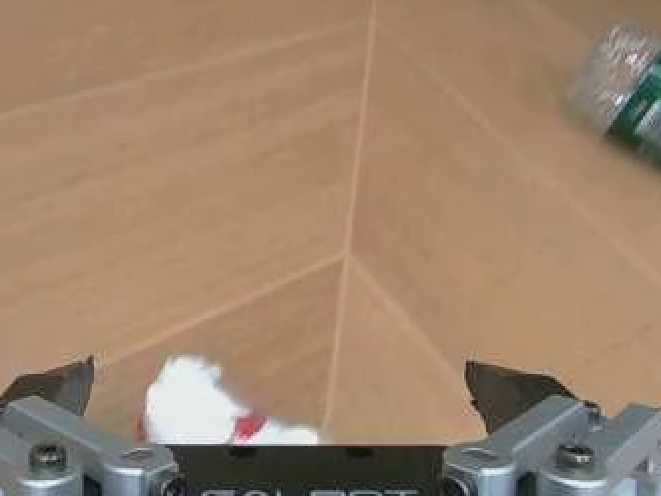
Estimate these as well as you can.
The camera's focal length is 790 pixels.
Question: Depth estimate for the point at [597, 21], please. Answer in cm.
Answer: 56.8cm

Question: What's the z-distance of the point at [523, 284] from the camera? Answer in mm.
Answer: 382mm

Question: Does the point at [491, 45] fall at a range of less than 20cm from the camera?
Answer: No

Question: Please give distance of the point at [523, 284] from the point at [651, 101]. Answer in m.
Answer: 0.143m

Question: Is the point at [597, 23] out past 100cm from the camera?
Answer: No

